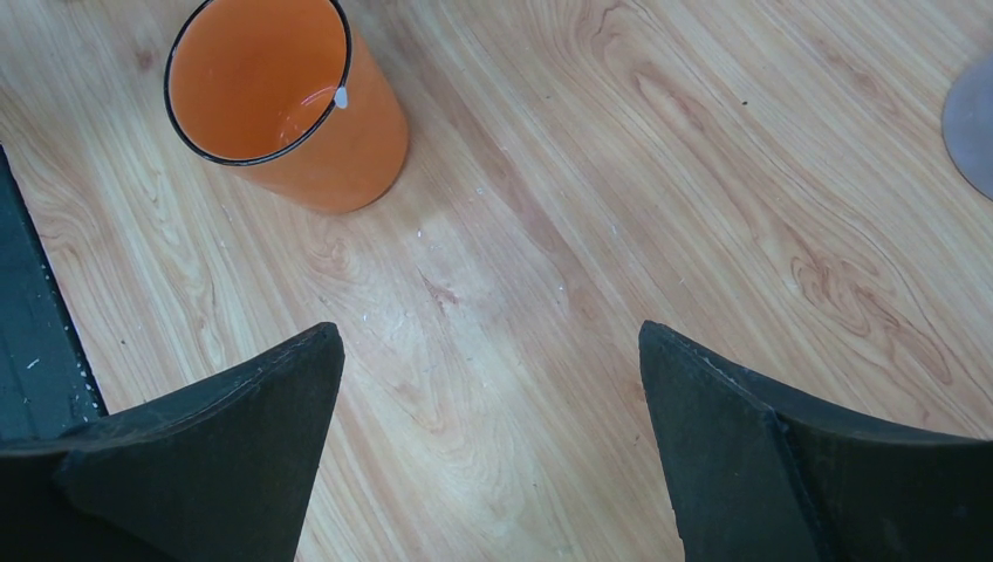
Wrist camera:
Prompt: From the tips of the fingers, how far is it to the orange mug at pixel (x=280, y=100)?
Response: 21.0 cm

